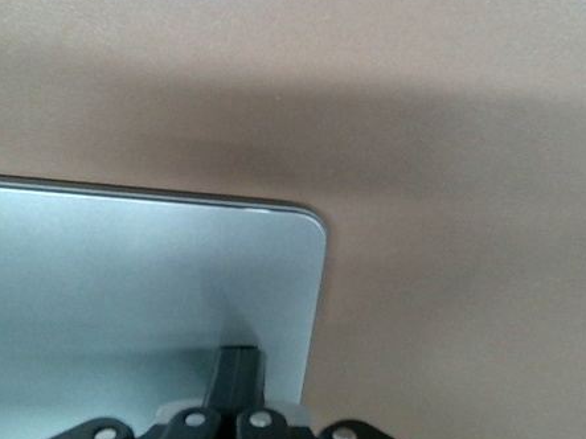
<question>In this image, which is closer: the spot at [49, 284] or point [502, 396]?</question>
<answer>spot at [49, 284]</answer>
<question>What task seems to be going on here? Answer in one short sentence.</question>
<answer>The gripper seems to be positioned over or near a flat silvery object, but the exact task isn't clear.</answer>
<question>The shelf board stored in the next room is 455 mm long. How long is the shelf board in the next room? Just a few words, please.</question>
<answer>455 mm long</answer>
<question>Measure how far the spot at [49, 284] and point [503, 132] are from each other. [centimetres]</question>
<answer>14.3</answer>
<question>I need to know if point [253, 233] is closer than 10 cm to the camera. Reply YES or NO.</question>
<answer>NO</answer>
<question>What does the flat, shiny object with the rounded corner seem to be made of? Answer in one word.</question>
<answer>Metal</answer>
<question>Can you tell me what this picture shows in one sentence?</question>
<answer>A flat silvery object with a rounded corner sits against a plain brownish surface, with part of a black gripper at the bottom edge.</answer>
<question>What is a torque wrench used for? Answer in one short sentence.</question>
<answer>It tightens bolts or nuts to a specific torque.</answer>
